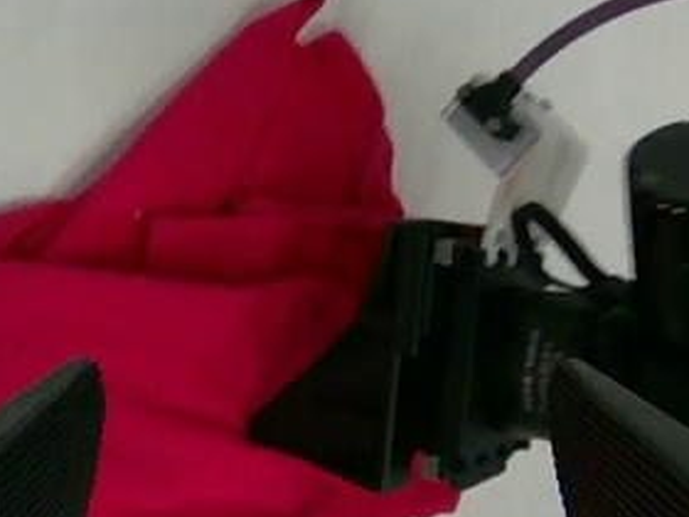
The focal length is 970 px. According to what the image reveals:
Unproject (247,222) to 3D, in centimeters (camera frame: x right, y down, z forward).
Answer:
(-4.0, -1.4, 39.4)

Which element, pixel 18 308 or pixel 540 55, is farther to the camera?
pixel 540 55

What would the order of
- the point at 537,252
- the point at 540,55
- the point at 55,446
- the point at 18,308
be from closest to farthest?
1. the point at 55,446
2. the point at 18,308
3. the point at 537,252
4. the point at 540,55

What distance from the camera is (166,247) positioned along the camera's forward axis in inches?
14.85

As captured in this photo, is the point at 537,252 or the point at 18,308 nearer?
the point at 18,308

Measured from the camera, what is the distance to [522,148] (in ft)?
1.154

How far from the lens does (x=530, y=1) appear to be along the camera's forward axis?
0.517 meters

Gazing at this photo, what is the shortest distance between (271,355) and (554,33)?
24.3 centimetres

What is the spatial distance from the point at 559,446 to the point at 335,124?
29.3 cm

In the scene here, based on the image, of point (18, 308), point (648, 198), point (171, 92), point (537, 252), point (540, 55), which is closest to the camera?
point (648, 198)

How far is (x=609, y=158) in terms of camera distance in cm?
57.8

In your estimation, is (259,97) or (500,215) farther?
(259,97)

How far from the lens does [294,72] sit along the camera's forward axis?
412 millimetres

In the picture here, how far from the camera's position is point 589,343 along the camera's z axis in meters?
0.328

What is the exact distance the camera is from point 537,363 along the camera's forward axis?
336 millimetres

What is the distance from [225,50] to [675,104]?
1.118 feet

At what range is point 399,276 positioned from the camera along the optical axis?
1.129ft

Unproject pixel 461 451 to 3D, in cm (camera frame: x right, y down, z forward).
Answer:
(4.1, 6.8, 34.2)

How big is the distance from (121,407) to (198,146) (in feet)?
0.350

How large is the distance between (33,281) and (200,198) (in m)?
0.079

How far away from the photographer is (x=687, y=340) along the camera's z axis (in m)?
0.298

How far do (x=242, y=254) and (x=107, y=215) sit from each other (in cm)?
5.9

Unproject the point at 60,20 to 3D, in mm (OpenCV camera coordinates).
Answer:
(-106, -89, 361)
